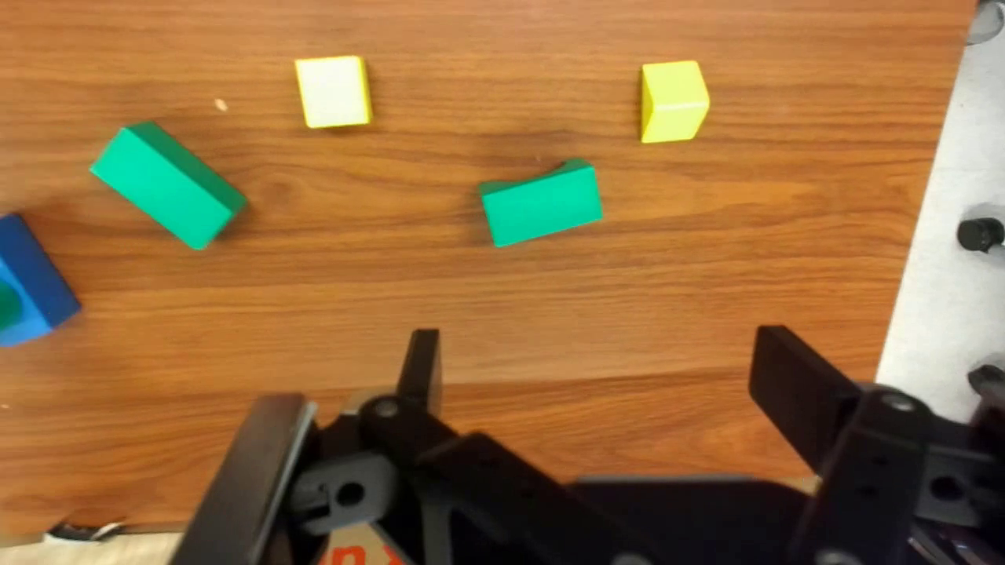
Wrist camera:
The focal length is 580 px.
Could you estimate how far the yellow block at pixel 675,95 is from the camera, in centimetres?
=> 29 cm
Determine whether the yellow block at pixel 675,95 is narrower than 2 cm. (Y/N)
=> N
